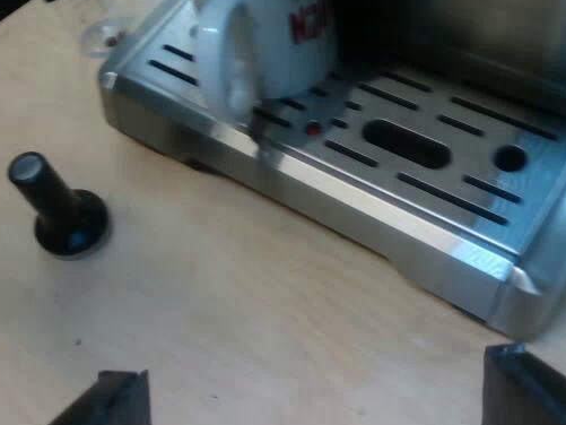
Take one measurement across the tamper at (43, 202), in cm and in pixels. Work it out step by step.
Actual size ≈ 7.2 cm
Edge pixels: (8, 176), (98, 242)
Size in pixels = √((98 - 8)² + (242 - 176)²) = 112 px
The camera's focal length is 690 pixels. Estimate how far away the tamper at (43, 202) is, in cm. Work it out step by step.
Distance from the camera = focal length × actual size / size in pixels = 690 × 7.2 / 112 = 44.4 cm
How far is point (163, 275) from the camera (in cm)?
44.4
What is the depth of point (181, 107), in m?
0.44
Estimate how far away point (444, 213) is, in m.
0.38
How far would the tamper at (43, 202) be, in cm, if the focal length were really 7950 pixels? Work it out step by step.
Distance from the camera = focal length × actual size / size in pixels = 7950 × 7.2 / 112 = 511.1 cm
